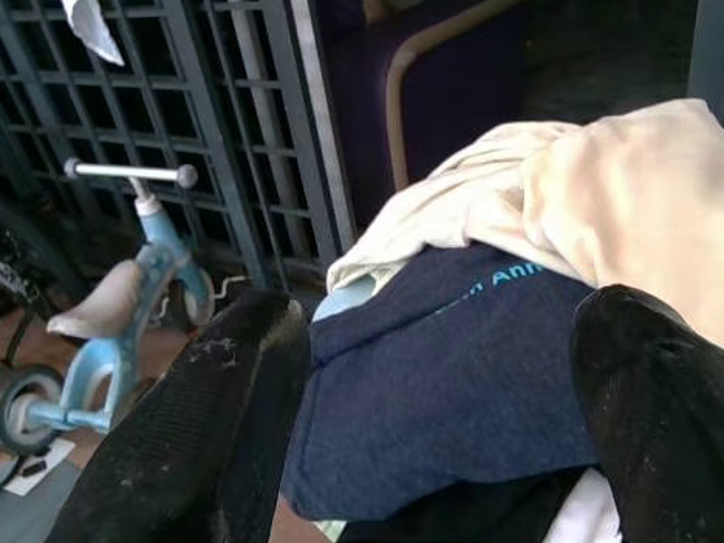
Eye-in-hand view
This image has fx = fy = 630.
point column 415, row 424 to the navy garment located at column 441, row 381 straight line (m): 0.021
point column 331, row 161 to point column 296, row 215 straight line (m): 0.137
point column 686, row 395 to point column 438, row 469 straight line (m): 0.193
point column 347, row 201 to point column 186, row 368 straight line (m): 1.317
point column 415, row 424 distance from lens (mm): 259
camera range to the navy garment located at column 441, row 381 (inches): 10.2
